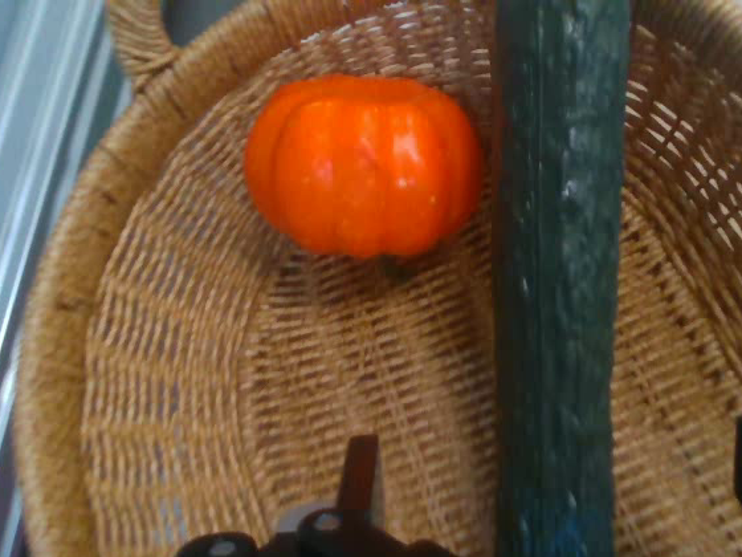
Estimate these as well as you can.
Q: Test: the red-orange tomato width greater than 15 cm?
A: no
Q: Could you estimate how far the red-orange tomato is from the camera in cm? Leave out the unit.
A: 25.0
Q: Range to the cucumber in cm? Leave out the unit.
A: 22.2
